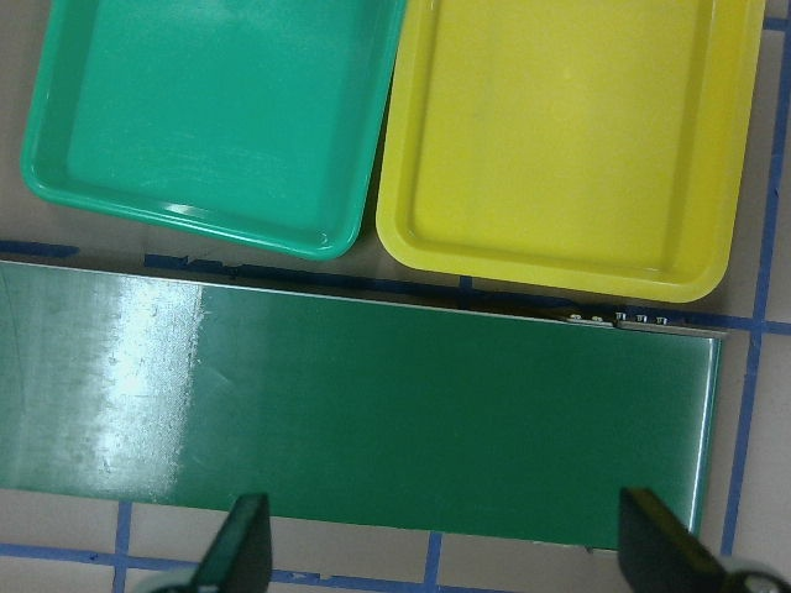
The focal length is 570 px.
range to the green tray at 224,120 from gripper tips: 36.4 centimeters
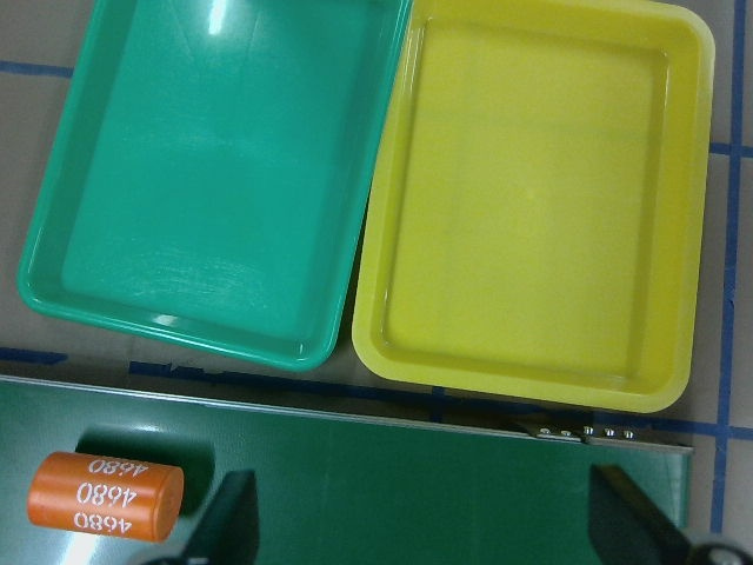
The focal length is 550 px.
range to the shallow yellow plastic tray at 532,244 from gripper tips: 32.4 centimeters
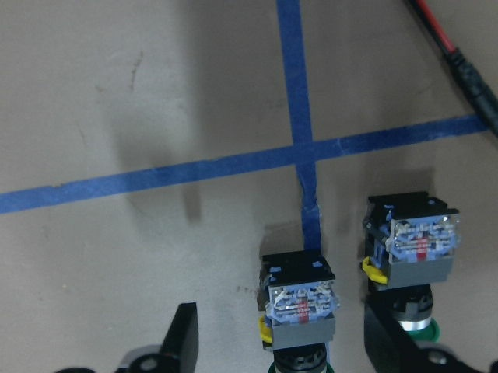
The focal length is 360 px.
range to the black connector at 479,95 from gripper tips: 14.1 centimeters
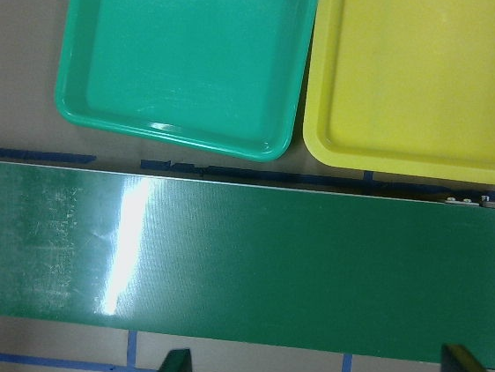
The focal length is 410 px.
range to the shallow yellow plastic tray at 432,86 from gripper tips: 35.3 centimeters
